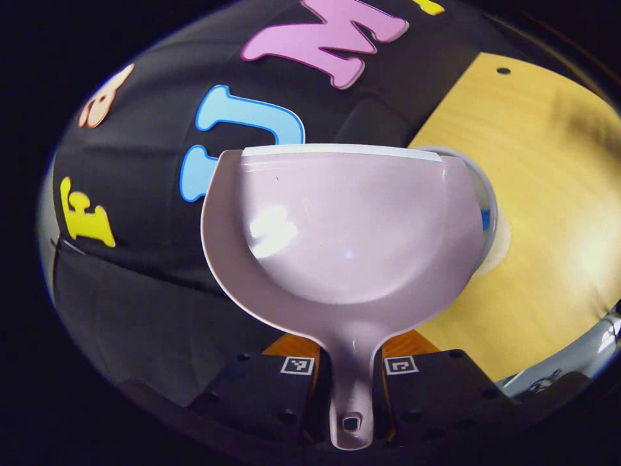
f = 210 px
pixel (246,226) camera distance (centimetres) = 14
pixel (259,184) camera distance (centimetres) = 14
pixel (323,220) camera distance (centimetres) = 14
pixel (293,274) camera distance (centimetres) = 14
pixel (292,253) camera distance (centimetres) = 14
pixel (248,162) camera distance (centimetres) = 14
